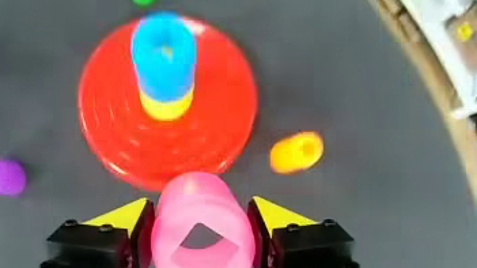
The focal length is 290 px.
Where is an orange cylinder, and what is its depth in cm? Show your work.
Location: (295, 150)
Endpoints: (291, 136), (303, 170)
Apparent size = sqrt((303 - 291)^2 + (170 - 136)^2) = 36 px
Actual size: about 3.1 cm
Depth = focal length * actual size / apparent size = 290 * 3.1 / 36 = 25.0 cm
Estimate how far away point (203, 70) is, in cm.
27.5
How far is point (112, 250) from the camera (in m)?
0.069
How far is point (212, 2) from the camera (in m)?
0.325
